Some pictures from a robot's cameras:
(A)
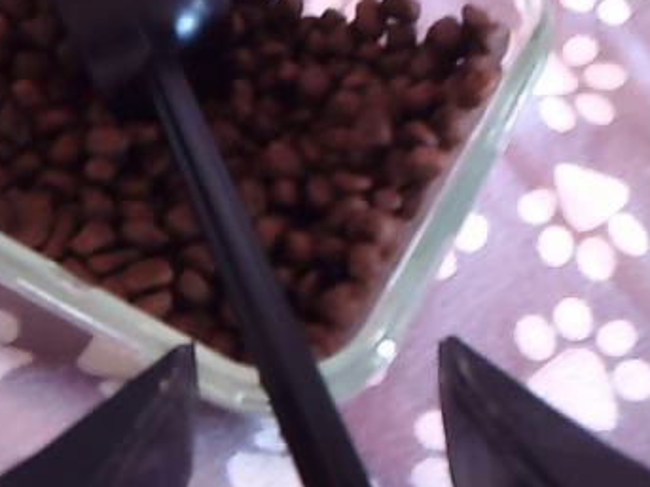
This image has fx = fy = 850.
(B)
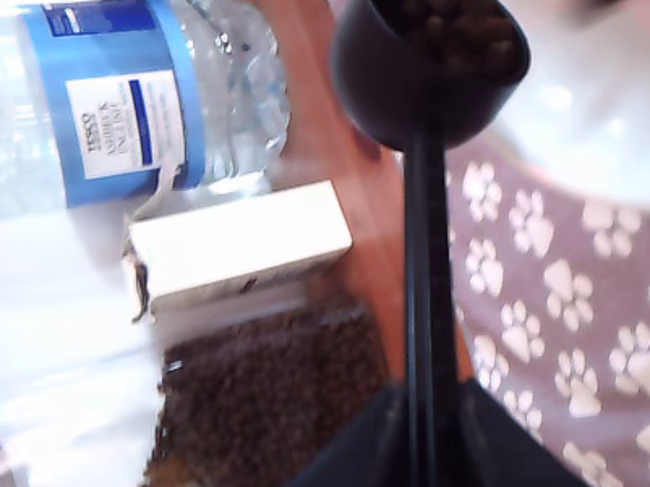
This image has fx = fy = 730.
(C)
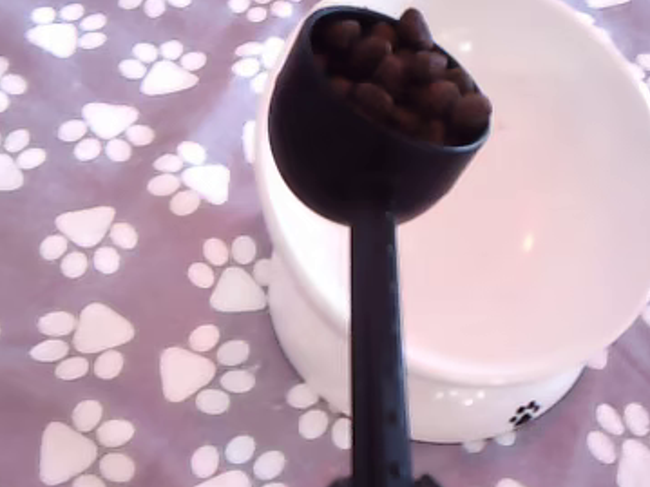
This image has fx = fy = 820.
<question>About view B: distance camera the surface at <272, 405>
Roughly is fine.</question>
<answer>506 mm</answer>
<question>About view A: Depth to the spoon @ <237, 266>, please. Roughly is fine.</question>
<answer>146 mm</answer>
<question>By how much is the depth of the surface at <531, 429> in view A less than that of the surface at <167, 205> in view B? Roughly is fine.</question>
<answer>469 mm</answer>
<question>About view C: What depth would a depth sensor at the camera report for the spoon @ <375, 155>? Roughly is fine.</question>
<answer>162 mm</answer>
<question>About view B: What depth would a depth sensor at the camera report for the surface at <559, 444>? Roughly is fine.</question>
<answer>344 mm</answer>
